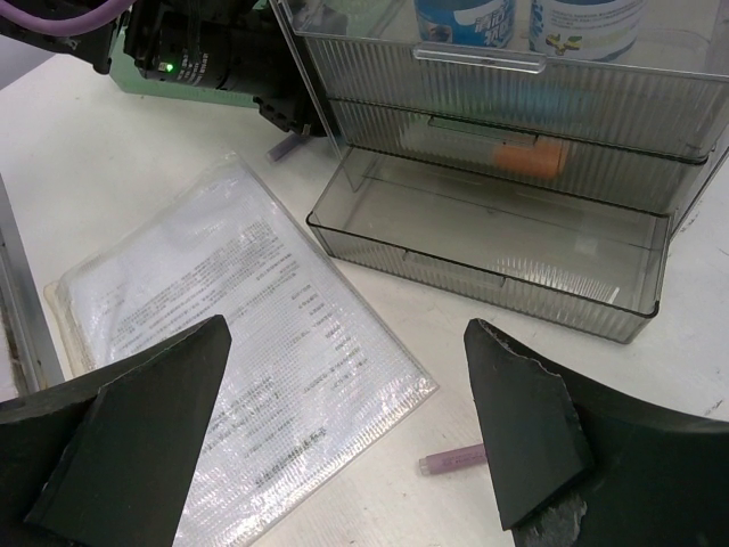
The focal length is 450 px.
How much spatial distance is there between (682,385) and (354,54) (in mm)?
294

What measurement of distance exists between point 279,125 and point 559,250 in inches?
9.97

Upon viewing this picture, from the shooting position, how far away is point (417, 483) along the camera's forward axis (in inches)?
11.31

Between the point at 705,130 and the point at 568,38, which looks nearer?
the point at 705,130

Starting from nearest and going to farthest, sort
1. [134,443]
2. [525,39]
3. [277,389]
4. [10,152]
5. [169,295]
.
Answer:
1. [134,443]
2. [525,39]
3. [277,389]
4. [169,295]
5. [10,152]

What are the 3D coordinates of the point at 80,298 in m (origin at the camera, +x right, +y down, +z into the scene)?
(-0.280, 0.017, 0.434)

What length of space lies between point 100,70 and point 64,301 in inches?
9.75

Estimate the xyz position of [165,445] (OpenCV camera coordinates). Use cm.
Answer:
(-4.8, 3.9, 10.6)

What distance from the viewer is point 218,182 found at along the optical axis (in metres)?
0.466

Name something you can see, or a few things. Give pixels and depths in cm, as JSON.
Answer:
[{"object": "pulled-out bottom drawer", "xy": [490, 251], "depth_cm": 35.4}]

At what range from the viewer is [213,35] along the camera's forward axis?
29.4 cm

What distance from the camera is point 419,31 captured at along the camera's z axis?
0.288 metres

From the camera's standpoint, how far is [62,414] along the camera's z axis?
2.84 inches

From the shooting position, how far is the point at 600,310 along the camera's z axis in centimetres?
27.1

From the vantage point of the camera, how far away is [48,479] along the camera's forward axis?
2.64 inches

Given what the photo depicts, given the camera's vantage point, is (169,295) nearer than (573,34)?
No

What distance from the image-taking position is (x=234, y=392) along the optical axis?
0.347 m

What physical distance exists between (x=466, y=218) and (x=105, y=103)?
0.528m
